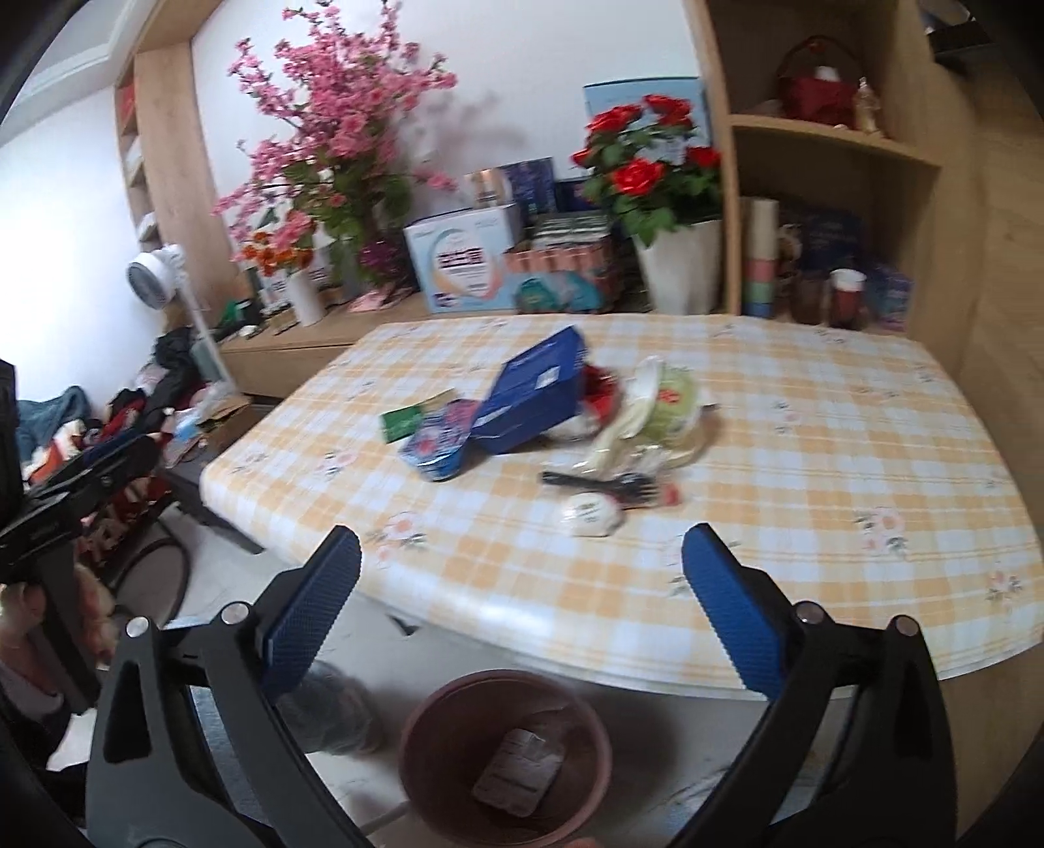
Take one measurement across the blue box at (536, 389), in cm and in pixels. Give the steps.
Actual size: about 13.5 cm
Edge pixels: (472, 425), (583, 364)
Apparent size = sqrt((583 - 472)^2 + (425 - 364)^2) = 127 px
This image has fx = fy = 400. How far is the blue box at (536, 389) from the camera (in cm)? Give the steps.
Depth = focal length * actual size / apparent size = 400 * 13.5 / 127 = 42.5 cm
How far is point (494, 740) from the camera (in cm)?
52.5
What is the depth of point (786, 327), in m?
0.57
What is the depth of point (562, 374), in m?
0.41
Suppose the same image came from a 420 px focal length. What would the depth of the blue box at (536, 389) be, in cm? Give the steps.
Depth = focal length * actual size / apparent size = 420 * 13.5 / 127 = 44.6 cm
